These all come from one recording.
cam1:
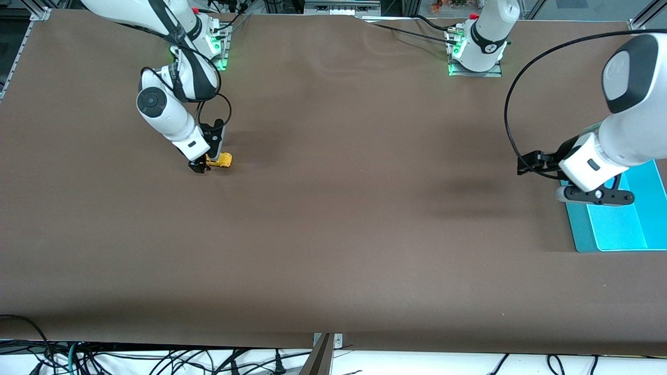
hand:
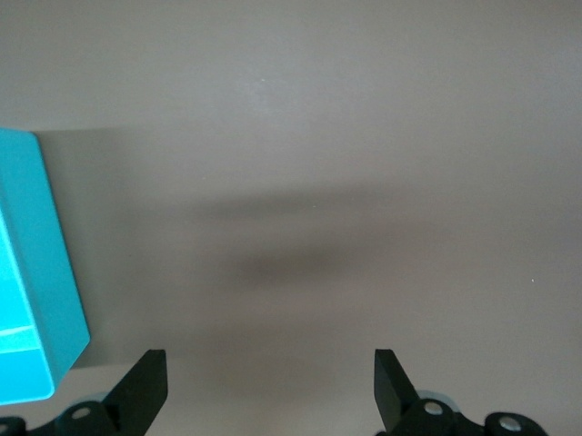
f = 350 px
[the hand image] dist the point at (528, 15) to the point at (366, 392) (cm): 56.1
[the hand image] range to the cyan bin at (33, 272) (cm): 40.3
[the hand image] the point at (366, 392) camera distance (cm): 55.1
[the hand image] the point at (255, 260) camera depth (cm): 48.9
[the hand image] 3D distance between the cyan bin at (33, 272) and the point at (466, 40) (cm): 58.6
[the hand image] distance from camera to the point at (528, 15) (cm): 42.5
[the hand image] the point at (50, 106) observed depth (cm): 43.0
